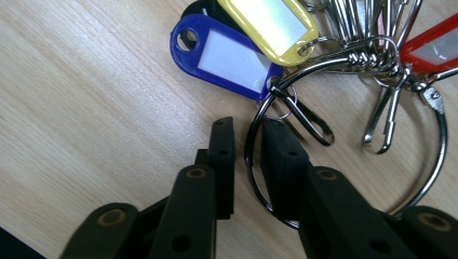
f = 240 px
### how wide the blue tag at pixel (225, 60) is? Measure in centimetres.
~2.3 cm

